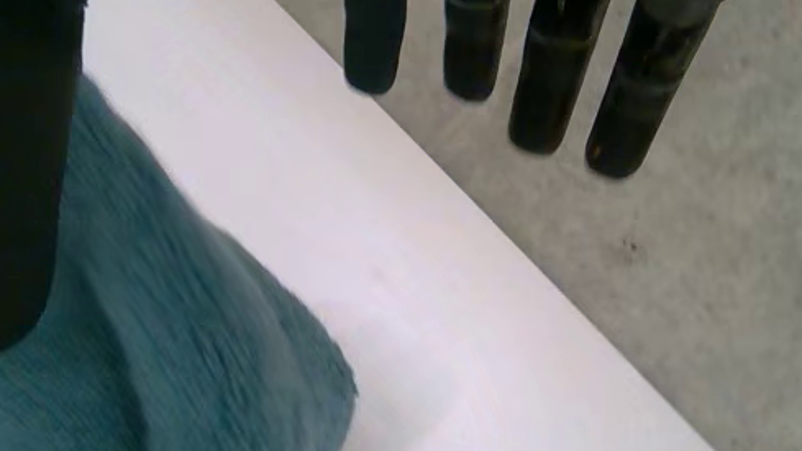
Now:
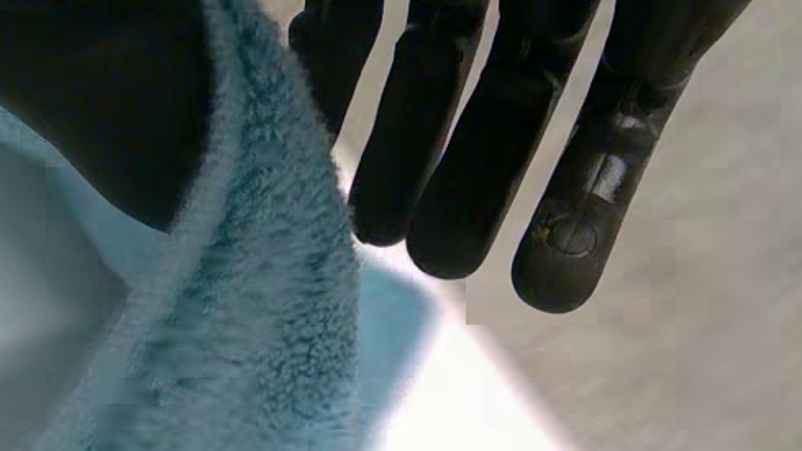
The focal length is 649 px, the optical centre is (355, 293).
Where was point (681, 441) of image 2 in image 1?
out of view
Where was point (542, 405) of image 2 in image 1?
out of view
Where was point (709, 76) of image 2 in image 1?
out of view
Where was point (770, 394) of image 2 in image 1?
out of view
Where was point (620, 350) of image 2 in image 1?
out of view
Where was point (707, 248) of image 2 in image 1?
out of view
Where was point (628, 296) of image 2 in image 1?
out of view
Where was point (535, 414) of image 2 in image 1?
out of view
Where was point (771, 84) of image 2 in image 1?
out of view
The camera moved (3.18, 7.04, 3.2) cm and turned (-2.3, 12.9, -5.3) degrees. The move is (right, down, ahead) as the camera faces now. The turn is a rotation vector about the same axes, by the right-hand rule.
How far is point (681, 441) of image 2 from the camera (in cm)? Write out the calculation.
In image 1: out of view, so can't triangulate
Depth by eye ≈ 57.0 cm
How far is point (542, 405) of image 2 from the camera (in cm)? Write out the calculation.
In image 1: out of view, so can't triangulate
Depth by eye ≈ 60.8 cm
